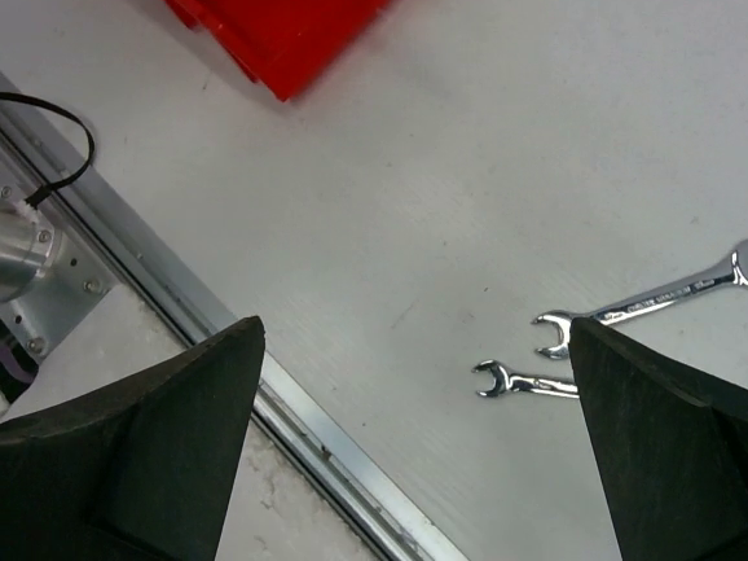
Q1. If a sheet were pulled sideways across the picture so it covered the larger wrench at pixel (660, 293) before the smaller wrench at pixel (524, 384), which side would it come from, left or right?
A1. right

Q2. Sweeping your eyes across this photo in one direction, from which side, left or right, should you start so that the larger wrench at pixel (660, 293) is seen before the smaller wrench at pixel (524, 384)?
A2. right

